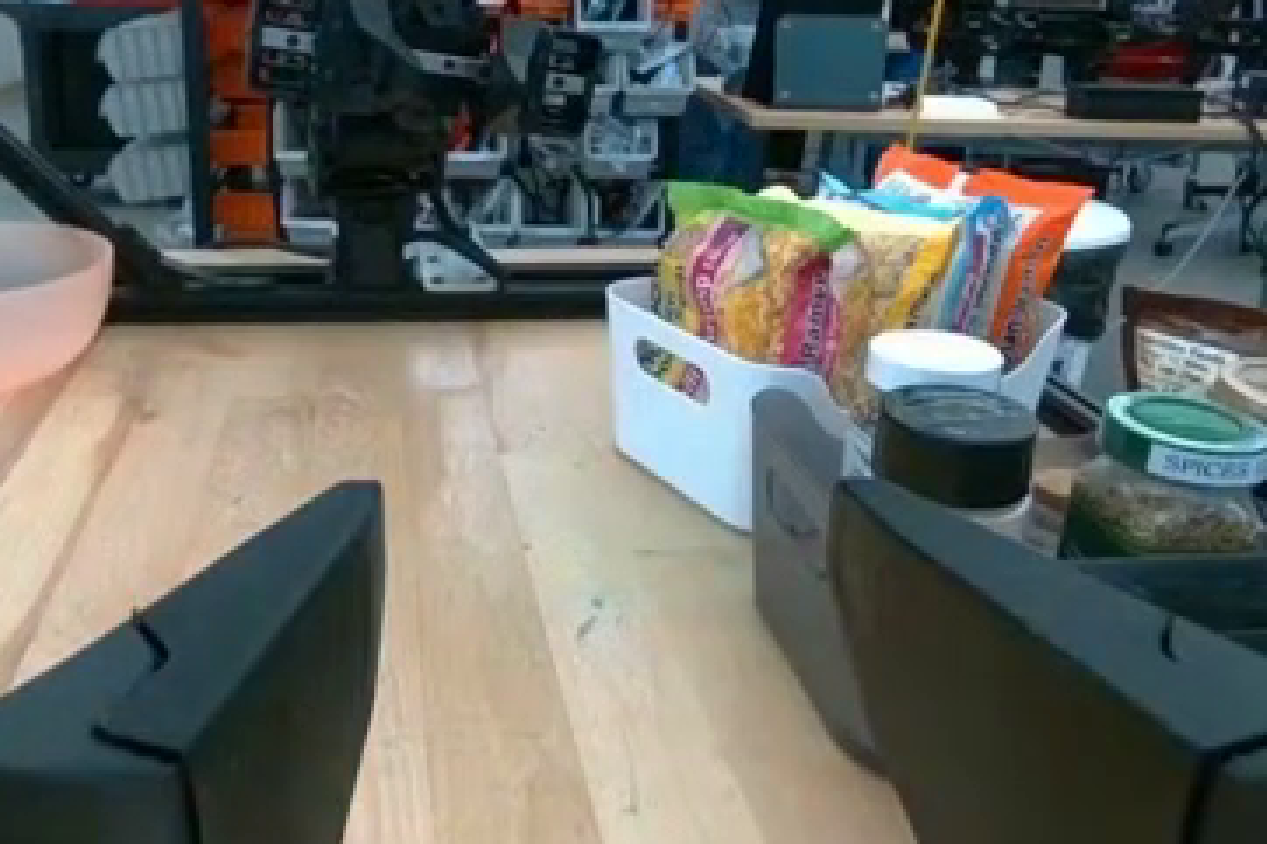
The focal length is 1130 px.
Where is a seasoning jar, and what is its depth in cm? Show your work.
Location: (1163, 492)
Edge pixels: (1167, 393), (1167, 551)
Apparent span = 551 - 393 = 158 px
Physical span ≈ 4.8 cm
Distance from the camera = focal length * physical span / apparent span = 1130 * 4.8 / 158 = 34.3 cm
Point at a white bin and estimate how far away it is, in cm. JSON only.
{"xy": [687, 439], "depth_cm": 51.4}
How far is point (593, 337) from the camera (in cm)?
66.8
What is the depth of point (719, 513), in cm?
47.7
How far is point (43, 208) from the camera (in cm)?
69.7
